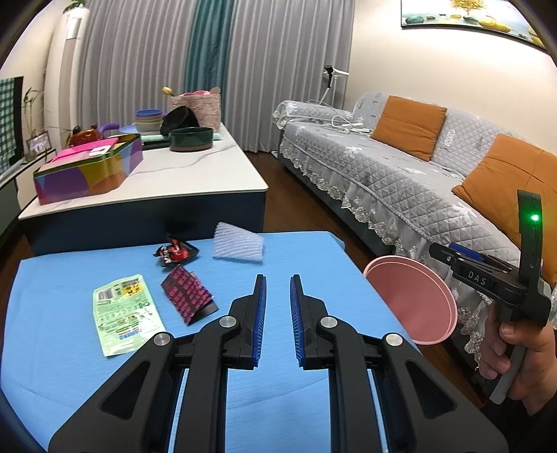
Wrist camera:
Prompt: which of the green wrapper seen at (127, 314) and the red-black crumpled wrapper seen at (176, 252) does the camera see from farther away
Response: the red-black crumpled wrapper

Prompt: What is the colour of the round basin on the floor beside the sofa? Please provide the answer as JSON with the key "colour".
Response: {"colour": "pink"}

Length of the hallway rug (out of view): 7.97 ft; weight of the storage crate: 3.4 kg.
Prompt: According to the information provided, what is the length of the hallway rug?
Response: 7.97 ft

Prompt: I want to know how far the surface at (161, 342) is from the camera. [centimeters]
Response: about 6.1 centimeters

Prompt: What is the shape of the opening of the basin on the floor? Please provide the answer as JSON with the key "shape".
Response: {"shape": "round"}

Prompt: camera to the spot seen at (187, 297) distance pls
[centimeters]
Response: about 25.8 centimeters

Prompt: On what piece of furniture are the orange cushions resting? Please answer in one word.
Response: Sofa

